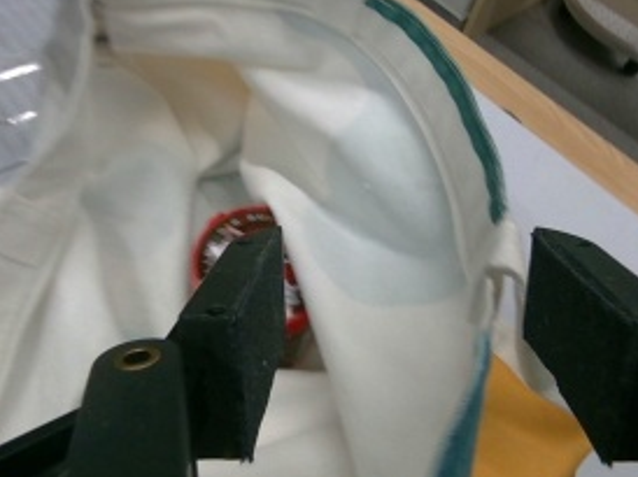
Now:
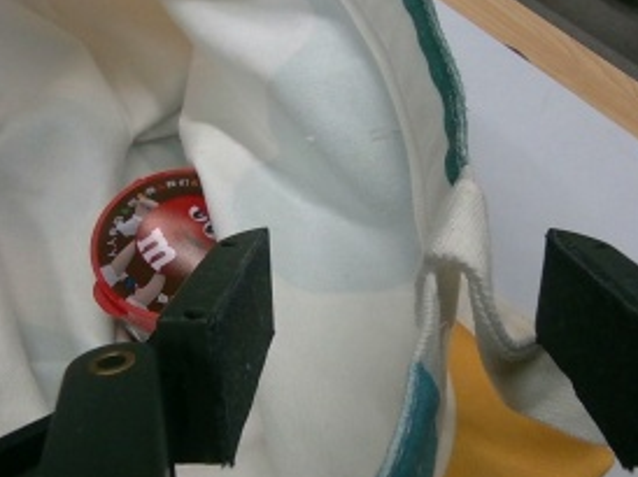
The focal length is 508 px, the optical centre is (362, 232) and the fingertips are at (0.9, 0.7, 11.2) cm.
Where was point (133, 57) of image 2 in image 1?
[203, 109]
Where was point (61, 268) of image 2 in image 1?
[147, 281]
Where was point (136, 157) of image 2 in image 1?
[200, 191]
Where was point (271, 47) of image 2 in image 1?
[333, 112]
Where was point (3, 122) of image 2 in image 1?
[106, 160]
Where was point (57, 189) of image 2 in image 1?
[143, 216]
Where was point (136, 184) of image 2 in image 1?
[223, 216]
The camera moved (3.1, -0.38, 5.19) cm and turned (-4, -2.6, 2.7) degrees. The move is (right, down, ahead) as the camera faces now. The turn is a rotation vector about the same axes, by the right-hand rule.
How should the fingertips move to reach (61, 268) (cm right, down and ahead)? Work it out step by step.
Same point in image 1: (147, 281)
Lens distortion: small
Without the rotation = (147, 281) rotated by (4, 2.6, -2.7) degrees = (176, 254)
Disparity in x = 176 - 61 = 115 px
Pixels from centre = 176 - 362 = -186 px
Depth = (focal length × move right - pixels from centre × move ahead) / disparity = (508 × 3.1 - (-186) × 5.19) / 115 = (1574.8 - (-965.34)) / 115 = 2540.14 / 115 = 22.1 cm
Right of the camera = (x - centre x) × depth / focal length = (61 - 362) × 22.1 / 508 = -13.1 cm
Down from the camera = (y - centre y) × depth / focal length = (268 - 232) × 22.1 / 508 = 1.6 cm
From the fingertips = (right, down, depth) - fingertips = (-13.1, 1.6, 22.1) - (0.9, 0.7, 11.2) = (-14.0, 0.9, 10.9) cm
Is that point where the fingertips would close? no
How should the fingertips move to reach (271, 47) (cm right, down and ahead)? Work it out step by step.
Same point in image 1: (333, 112)
Lens distortion: small
Without the rotation = (333, 112) rotated by (4, 2.6, -2.7) degrees = (349, 75)
Disparity in x = 349 - 271 = 78 px
Pixels from centre = 349 - 362 = -13 px
Depth = (focal length × move right - pixels from centre × move ahead) / disparity = (508 × 3.1 - (-13) × 5.19) / 78 = (1574.8 - (-67.47)) / 78 = 1642.27 / 78 = 21.1 cm
Right of the camera = (x - centre x) × depth / focal length = (271 - 362) × 21.1 / 508 = -3.8 cm
Down from the camera = (y - centre y) × depth / focal length = (47 - 232) × 21.1 / 508 = -7.7 cm
From the fingertips = (right, down, depth) - fingertips = (-3.8, -7.7, 21.1) - (0.9, 0.7, 11.2) = (-4.7, -8.4, 9.9) cm
Is that point where the fingertips would close? no
